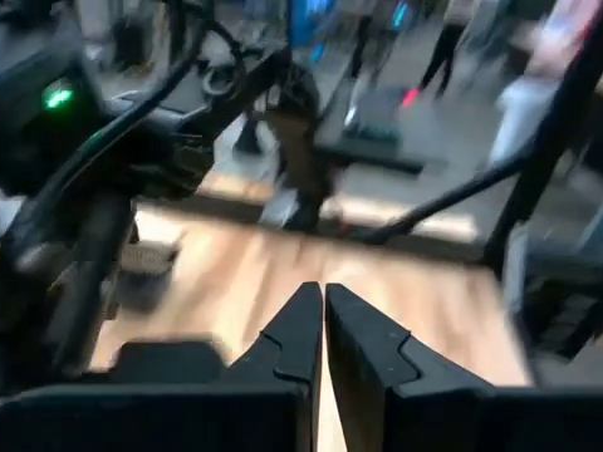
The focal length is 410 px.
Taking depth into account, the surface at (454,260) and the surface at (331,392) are 0.397 metres apart.
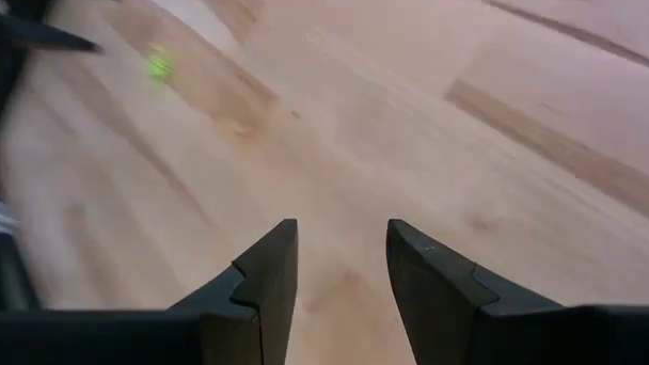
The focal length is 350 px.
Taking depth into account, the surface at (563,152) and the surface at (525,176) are 0.016 metres apart.
